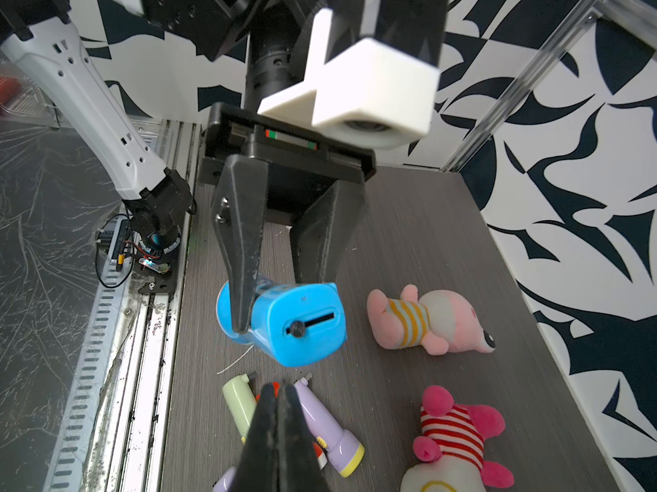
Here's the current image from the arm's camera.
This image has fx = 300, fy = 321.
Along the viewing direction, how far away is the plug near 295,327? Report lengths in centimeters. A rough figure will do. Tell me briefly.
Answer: Roughly 12 centimetres from the viewpoint.
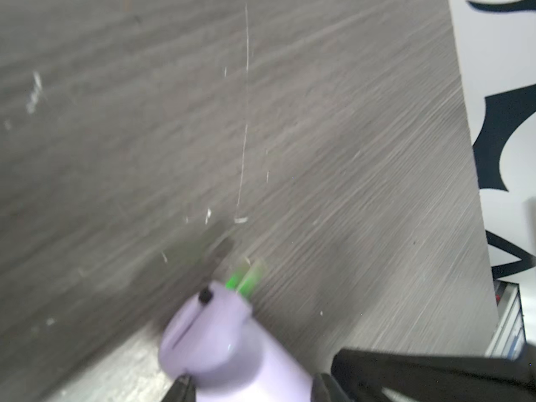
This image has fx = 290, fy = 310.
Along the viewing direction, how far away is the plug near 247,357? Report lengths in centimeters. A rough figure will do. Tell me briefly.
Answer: Roughly 10 centimetres from the viewpoint.
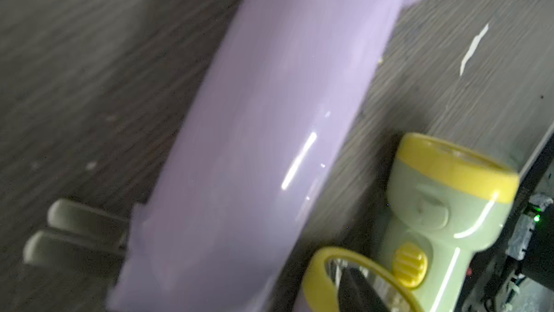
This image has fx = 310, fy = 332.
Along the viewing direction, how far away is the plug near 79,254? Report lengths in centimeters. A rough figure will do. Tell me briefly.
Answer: Roughly 8 centimetres from the viewpoint.
